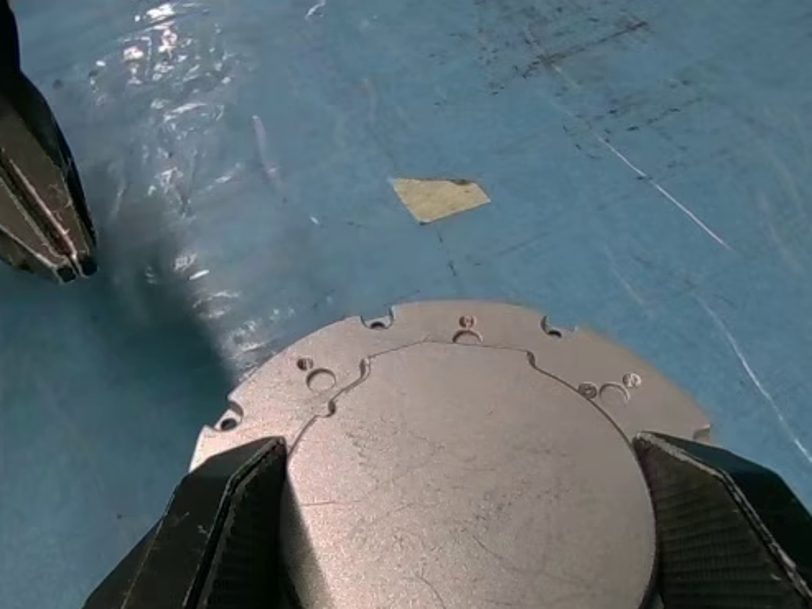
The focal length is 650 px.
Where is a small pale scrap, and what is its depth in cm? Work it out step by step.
Location: (432, 198)
Edges: (402, 200), (488, 200)
Apparent size = 488 - 402 = 86 px
True size ≈ 2.8 cm
Depth = focal length × true size / apparent size = 650 × 2.8 / 86 = 21.2 cm
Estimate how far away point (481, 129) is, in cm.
23.0
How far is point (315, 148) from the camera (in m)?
0.240
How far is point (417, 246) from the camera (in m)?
0.200
